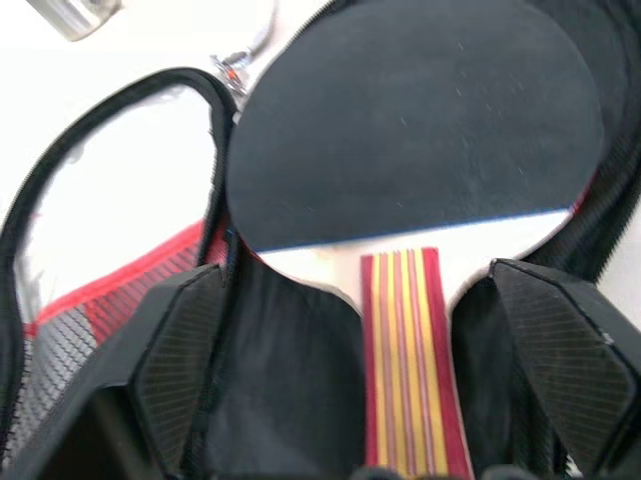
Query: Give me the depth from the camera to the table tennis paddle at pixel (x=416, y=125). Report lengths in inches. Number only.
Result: 6.3
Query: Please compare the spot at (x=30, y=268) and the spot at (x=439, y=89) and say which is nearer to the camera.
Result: spot at (x=439, y=89)
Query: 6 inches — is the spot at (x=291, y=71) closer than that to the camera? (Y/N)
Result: N
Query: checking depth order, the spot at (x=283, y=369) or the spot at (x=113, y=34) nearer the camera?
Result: spot at (x=283, y=369)
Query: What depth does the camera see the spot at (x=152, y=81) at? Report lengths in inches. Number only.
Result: 11.9
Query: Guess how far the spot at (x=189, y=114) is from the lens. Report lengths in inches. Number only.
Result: 10.9
